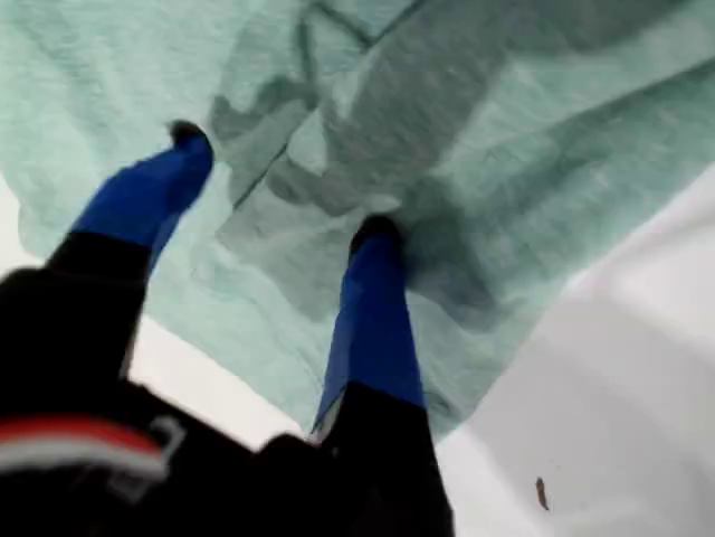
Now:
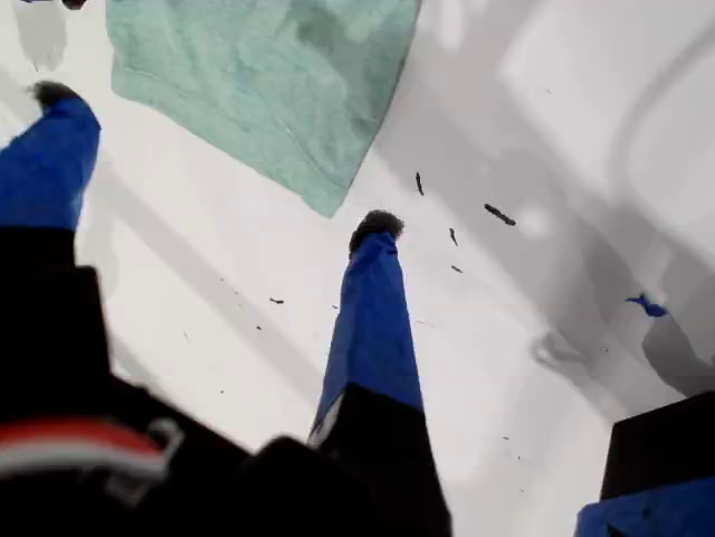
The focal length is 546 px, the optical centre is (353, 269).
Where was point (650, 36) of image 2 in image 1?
out of view
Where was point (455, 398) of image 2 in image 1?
out of view
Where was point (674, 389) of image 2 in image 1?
out of view
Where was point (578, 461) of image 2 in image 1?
out of view
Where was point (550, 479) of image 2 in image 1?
out of view
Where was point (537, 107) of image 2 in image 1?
out of view
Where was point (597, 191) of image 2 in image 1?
out of view
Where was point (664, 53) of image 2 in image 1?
out of view
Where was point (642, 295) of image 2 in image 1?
out of view
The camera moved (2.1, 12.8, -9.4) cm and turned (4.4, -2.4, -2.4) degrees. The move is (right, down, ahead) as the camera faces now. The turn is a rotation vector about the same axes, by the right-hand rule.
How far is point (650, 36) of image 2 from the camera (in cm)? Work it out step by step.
In image 1: out of view, so can't triangulate
Estimated depth: about 18.8 cm
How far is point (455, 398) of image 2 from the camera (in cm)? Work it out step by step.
In image 1: out of view, so can't triangulate
Estimated depth: about 29.0 cm
